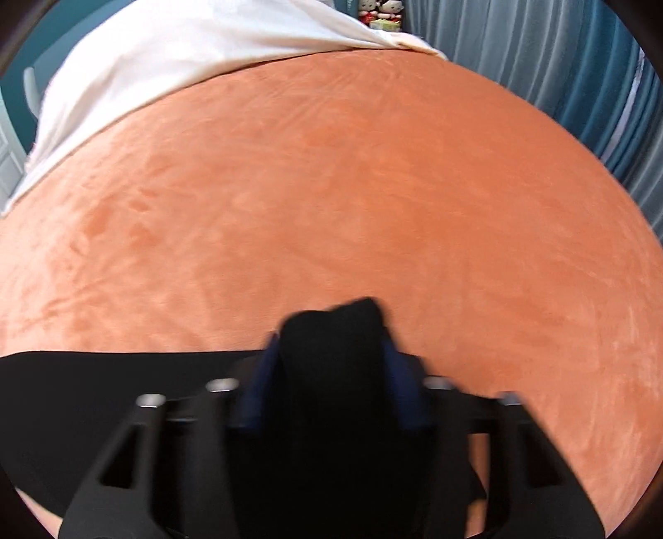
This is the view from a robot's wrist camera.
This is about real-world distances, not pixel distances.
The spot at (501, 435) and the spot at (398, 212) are 13.9 cm apart.
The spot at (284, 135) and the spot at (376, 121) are 9.9 cm apart.
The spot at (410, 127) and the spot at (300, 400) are 26.5 cm apart.
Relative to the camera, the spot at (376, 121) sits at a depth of 23.6 cm.
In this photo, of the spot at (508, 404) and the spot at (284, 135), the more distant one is the spot at (284, 135).
